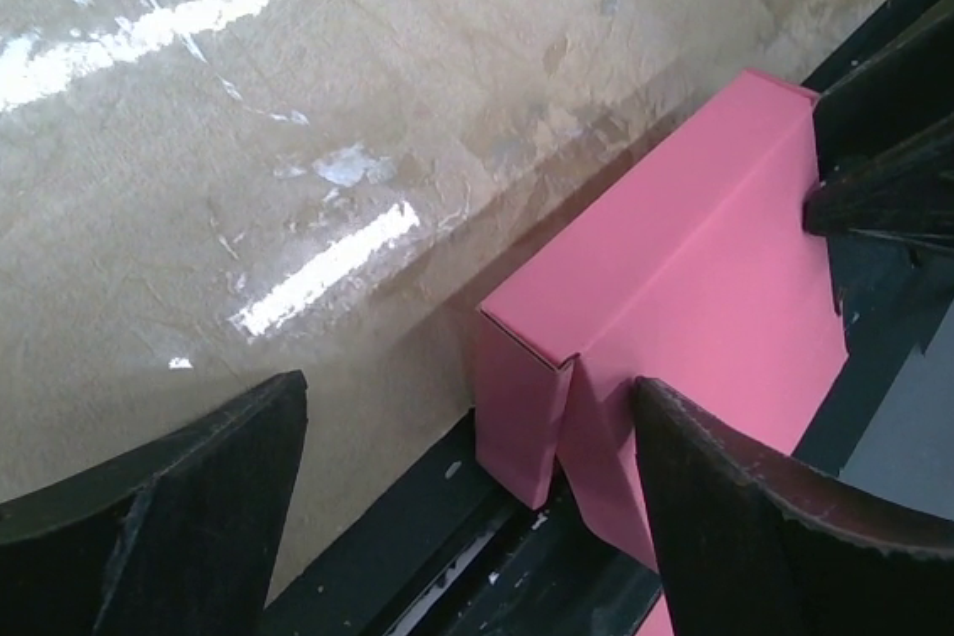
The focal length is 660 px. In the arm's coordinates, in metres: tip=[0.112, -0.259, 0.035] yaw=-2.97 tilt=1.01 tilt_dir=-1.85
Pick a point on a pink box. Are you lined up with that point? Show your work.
Pink box: at (688, 280)
Where the gripper would land if it went straight down: (408, 378)
Error right in the image ~ 0.050 m
Error up in the image ~ 0.025 m
Image right, in the arm's axes = (cos(yaw), sin(yaw)) = (cos(-2.97), sin(-2.97)) = (-0.985, -0.171)
Image up, in the arm's axes = (-sin(yaw), cos(yaw)) = (0.171, -0.985)
Move = error right * image right + error up * image up = 0.050 * (-0.985, -0.171) + 0.025 * (0.171, -0.985) = (-0.045, -0.033) m
Target = tip + move = (0.112, -0.259) + (-0.045, -0.033) = (0.067, -0.292) m
Length of the move = sqrt((-0.045)**2 + (-0.033)**2) = 0.056 m
Lined up (within 0.02 m)? 0.056 >= 0.02, so no
